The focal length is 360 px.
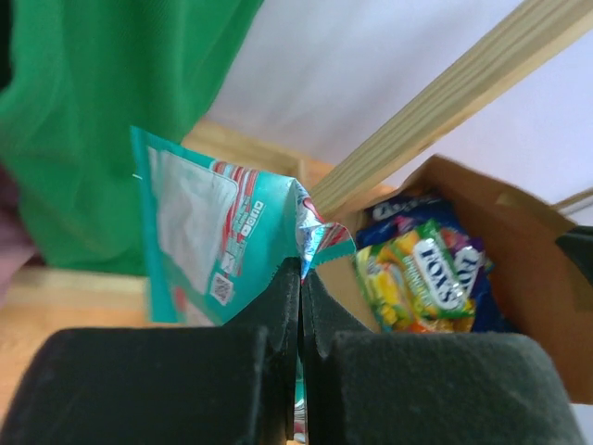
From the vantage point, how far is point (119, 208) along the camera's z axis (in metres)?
0.333

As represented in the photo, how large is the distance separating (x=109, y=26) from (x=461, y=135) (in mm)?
567

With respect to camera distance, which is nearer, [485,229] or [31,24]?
[31,24]

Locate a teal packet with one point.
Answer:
[199, 227]

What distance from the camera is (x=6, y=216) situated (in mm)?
245

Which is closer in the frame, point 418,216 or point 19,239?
point 19,239

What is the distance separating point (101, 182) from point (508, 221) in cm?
41.6

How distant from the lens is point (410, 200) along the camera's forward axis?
0.586 m

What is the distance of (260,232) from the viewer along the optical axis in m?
0.152

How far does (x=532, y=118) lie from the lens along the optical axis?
0.582m

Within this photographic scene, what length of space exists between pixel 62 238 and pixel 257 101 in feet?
1.102

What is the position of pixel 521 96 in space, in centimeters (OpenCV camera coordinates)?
(33.0, -19.4, 54.0)

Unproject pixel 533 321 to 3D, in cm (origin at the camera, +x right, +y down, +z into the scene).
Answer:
(28.2, 11.7, 43.7)

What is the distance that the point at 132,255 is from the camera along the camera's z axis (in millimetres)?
355

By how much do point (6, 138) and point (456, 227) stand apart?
505 millimetres

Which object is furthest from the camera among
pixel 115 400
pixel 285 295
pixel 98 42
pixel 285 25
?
pixel 285 25

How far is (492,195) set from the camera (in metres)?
0.395

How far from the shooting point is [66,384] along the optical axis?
31 mm
